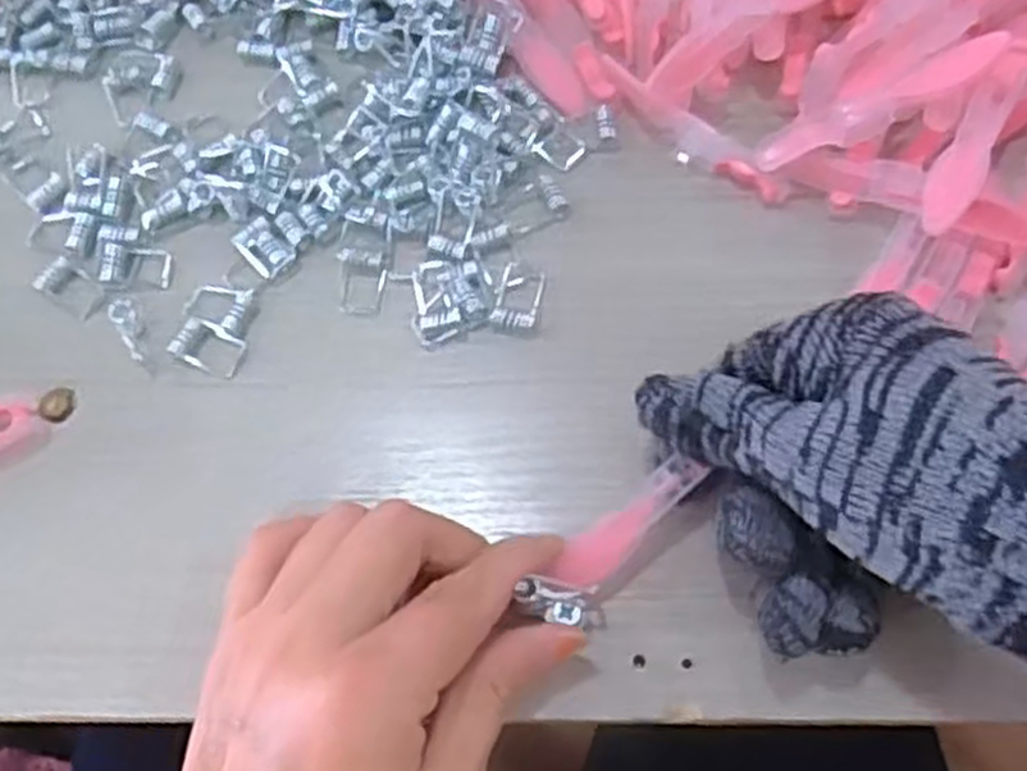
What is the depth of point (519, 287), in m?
0.318
